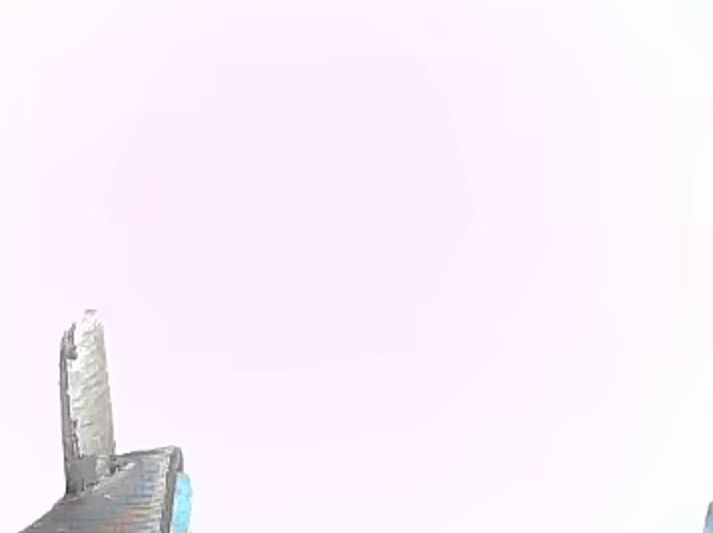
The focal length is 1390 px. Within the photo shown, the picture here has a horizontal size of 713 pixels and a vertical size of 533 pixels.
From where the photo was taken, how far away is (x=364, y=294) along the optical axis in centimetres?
37.1

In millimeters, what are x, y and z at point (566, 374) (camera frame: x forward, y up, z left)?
(382, -30, -59)

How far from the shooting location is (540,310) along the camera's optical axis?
1.266ft

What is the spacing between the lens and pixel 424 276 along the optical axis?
0.38 meters

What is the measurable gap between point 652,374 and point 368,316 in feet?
0.28

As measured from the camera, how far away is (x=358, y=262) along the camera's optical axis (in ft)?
1.23

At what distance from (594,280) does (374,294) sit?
6.8 centimetres

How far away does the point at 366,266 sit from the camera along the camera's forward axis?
374 mm

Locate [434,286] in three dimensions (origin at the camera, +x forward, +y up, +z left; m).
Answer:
(0.378, -0.005, -0.021)

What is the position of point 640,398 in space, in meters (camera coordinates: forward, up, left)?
(0.386, -0.038, -0.081)

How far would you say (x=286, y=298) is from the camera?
1.195ft

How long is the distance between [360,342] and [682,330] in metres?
0.10

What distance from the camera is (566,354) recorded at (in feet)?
1.26

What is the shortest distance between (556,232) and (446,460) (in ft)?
0.25

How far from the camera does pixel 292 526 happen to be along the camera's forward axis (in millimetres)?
344

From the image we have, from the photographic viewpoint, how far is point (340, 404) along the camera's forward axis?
0.36m

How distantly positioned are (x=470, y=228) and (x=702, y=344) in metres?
0.08
